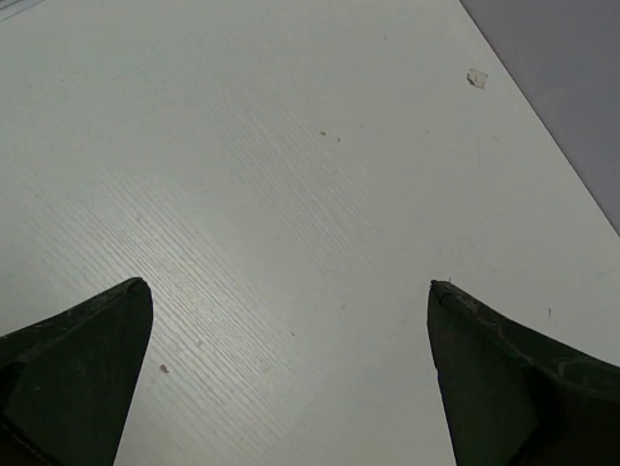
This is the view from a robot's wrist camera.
(1) how far away is the spot at pixel <516, 131> from the spot at pixel <597, 72>
Measure in millimeters.
Solution: I get 96 millimetres.
(2) Depth to the spot at pixel <442, 17>, please. Measure in millimeters.
Solution: Approximately 541 millimetres.
(3) So how far away from us is the spot at pixel <115, 163> in this picture (millimeters)?
Solution: 353 millimetres or so.
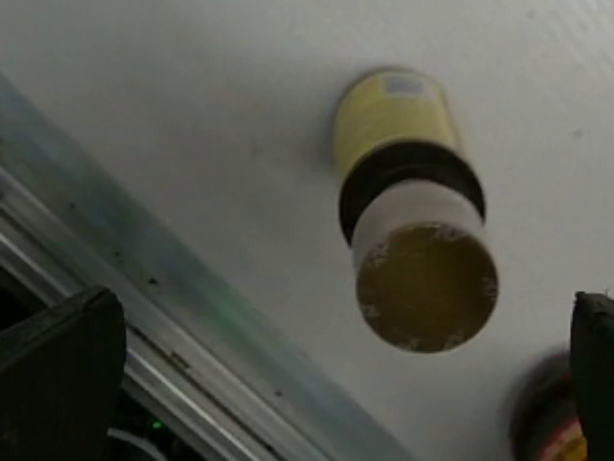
(4) how far away is the spot at pixel <44, 331> from the spot at pixel <524, 156>
Measure in millimeters.
Solution: I get 217 millimetres.
(5) Depth to the spot at pixel <253, 120>, please. Measure in millimeters.
Solution: Approximately 300 millimetres.
(6) So how far away from us is the spot at pixel <371, 439> in this picture (millimeters)?
Solution: 345 millimetres or so.
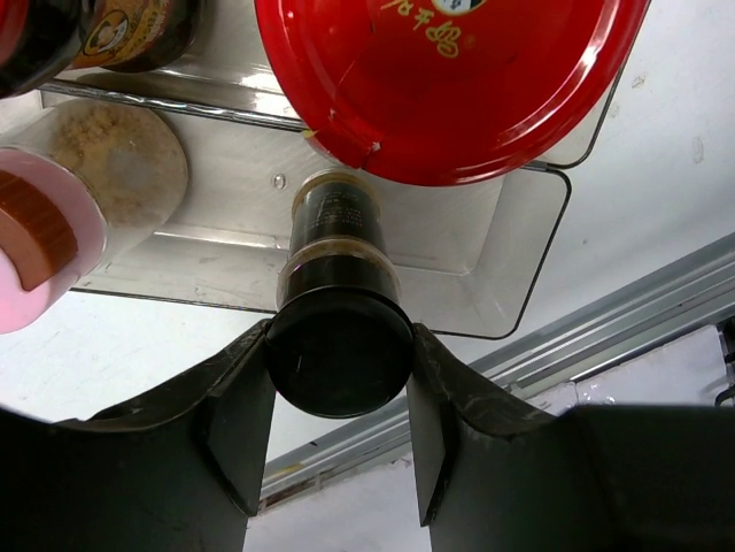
(7) how far away is the spot at pixel <245, 248> from the spot at pixel <502, 384>
Measure in millimeters.
Solution: I get 184 millimetres.
(8) Depth to the spot at pixel <225, 470>, please. Measure in millimeters.
Solution: Approximately 90 millimetres.
(9) So how far away from us is the spot at pixel <502, 384> in this picture (millimeters)?
Solution: 293 millimetres or so.
